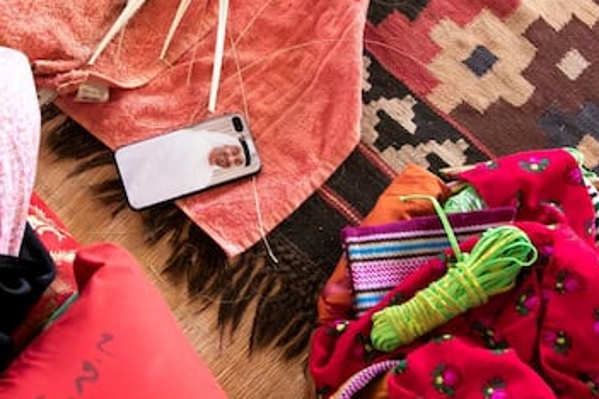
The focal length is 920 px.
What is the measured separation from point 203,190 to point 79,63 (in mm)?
279

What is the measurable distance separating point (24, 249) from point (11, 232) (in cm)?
5

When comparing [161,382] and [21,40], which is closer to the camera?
[161,382]

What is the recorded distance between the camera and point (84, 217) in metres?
1.40

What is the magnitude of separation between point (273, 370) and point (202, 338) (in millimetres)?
115

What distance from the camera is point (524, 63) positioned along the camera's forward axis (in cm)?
158

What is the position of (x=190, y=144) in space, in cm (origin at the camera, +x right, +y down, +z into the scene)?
(-17, -9, 142)

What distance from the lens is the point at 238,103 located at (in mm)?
1465

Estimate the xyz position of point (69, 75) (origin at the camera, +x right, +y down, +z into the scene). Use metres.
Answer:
(-0.36, -0.19, 1.37)

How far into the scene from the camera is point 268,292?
1.40 metres

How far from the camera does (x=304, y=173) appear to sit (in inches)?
57.0

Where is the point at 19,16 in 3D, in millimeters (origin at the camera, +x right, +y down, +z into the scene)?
(-439, -288, 1385)

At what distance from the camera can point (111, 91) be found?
1428 millimetres

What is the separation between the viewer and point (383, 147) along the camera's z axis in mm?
1512

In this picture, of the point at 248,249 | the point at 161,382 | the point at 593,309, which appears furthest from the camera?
the point at 248,249

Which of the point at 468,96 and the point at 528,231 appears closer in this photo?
the point at 528,231

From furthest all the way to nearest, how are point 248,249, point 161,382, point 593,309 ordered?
point 248,249, point 593,309, point 161,382

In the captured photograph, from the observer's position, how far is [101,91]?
140cm

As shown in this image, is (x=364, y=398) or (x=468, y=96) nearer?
(x=364, y=398)

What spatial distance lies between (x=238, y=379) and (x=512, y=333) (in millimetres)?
396

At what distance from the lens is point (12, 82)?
110 centimetres

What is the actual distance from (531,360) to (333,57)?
0.55m

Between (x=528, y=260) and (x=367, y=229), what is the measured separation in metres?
0.23
